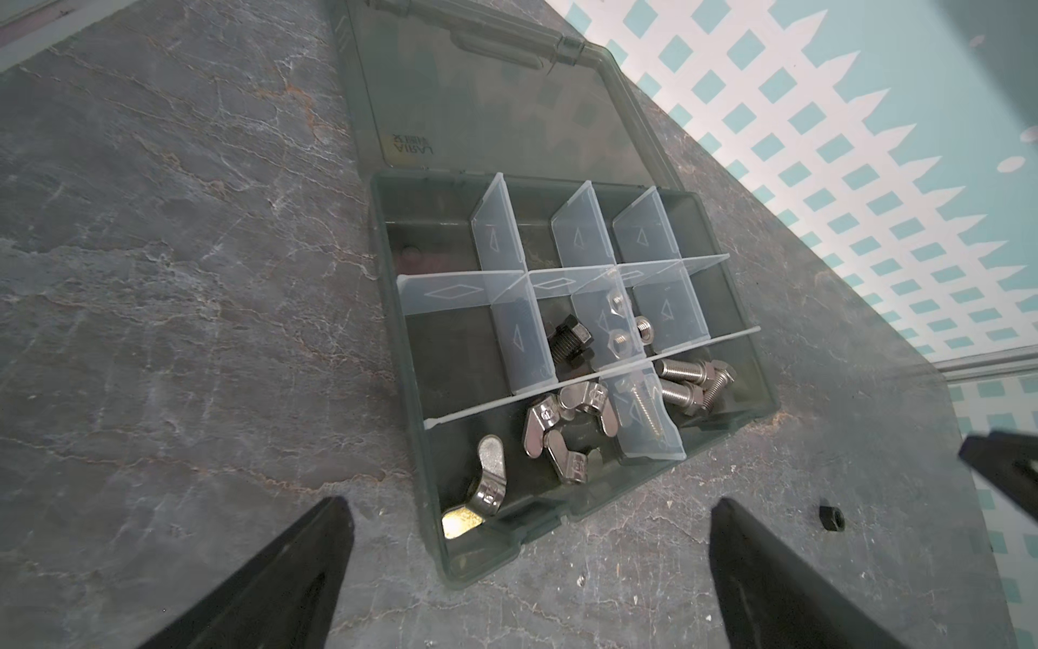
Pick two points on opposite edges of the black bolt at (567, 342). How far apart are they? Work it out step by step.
Actual size ≈ 3.1 cm
Endpoints: (555, 330), (586, 360)
Size in the image = √((586 - 555)² + (360 - 330)²) = 43 px
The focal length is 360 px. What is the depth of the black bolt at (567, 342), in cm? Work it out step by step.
Distance from the camera = focal length · actual size / size in the image = 360 · 3.1 / 43 = 26.0 cm
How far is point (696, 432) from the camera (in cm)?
27.7
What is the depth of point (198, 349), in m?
0.176
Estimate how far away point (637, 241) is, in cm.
32.1
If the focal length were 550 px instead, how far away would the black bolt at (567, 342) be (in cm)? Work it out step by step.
Distance from the camera = focal length · actual size / size in the image = 550 · 3.1 / 43 = 39.7 cm
